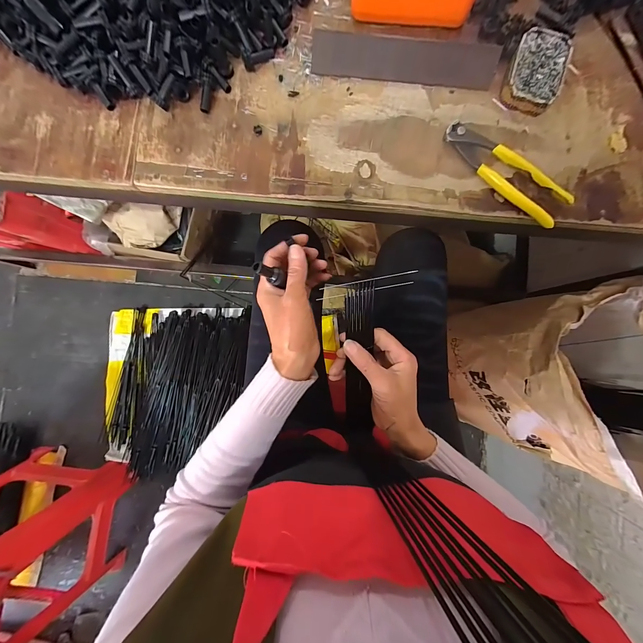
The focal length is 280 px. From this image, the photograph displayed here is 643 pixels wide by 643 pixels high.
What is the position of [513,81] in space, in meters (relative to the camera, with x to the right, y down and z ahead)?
(0.222, -0.277, 0.321)

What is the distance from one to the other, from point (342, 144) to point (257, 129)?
0.104 meters

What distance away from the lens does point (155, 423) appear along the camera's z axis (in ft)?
3.054

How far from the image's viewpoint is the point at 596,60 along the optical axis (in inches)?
13.41

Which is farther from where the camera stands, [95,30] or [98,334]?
[98,334]

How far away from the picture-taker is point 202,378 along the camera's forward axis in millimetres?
964

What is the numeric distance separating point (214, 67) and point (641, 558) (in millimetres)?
1081

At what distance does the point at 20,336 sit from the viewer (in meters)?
1.025

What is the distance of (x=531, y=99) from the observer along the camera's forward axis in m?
0.324

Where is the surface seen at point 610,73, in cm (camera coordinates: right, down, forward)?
(35.4, -30.4, 34.1)

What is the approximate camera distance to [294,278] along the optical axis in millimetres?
296

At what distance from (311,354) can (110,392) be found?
1058mm

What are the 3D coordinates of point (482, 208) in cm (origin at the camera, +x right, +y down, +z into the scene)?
(19.7, -13.7, 33.9)

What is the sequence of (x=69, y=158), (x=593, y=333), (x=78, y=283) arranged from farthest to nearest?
(x=78, y=283) → (x=593, y=333) → (x=69, y=158)

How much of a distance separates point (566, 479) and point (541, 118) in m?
0.819

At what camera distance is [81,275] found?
3.390 feet

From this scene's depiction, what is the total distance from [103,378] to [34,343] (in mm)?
282

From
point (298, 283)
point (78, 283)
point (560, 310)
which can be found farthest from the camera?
point (78, 283)

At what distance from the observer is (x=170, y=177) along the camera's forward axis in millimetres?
335

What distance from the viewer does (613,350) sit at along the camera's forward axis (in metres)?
0.606

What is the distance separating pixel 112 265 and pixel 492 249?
1.350 meters

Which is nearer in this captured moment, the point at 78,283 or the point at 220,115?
the point at 220,115
